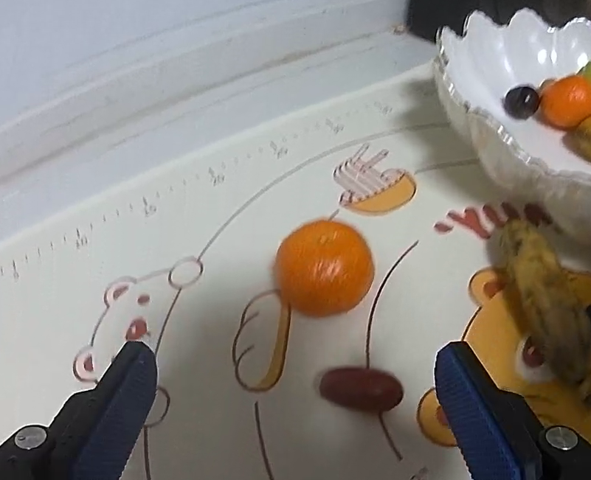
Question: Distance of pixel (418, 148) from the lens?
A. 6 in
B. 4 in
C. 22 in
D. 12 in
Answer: D

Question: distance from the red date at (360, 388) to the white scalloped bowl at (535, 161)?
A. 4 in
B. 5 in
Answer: B

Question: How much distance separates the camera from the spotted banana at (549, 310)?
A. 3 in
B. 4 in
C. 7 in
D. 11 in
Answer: C

